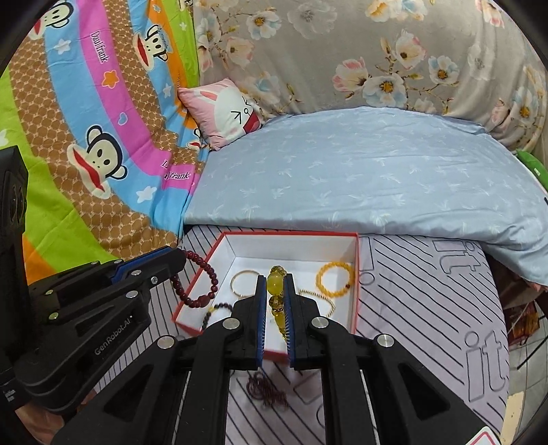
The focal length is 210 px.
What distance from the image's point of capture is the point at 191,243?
471 millimetres

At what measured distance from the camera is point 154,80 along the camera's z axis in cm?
53.4

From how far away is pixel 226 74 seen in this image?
889mm

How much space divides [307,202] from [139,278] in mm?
366

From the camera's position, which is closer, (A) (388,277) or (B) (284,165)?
(A) (388,277)

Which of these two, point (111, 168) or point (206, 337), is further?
point (111, 168)

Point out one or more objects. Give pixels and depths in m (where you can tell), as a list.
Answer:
- small dark bracelet (214,312)
- red box (356,274): 0.246 m
- yellow bead bracelet (276,286)
- dark red bead bracelet (197,284)

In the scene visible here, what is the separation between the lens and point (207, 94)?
2.518ft

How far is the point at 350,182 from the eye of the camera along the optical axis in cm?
45.2

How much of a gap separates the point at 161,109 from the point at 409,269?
892 millimetres

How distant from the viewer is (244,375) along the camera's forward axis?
231 millimetres

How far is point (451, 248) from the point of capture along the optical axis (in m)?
0.29

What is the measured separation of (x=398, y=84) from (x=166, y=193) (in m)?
1.07

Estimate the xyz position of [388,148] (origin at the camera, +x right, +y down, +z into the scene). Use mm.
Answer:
(352, -257, 559)

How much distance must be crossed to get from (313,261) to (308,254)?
0.060ft

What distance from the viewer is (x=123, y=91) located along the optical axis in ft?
1.43

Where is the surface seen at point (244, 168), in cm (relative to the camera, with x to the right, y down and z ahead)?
(-9.3, -18.8, 62.5)
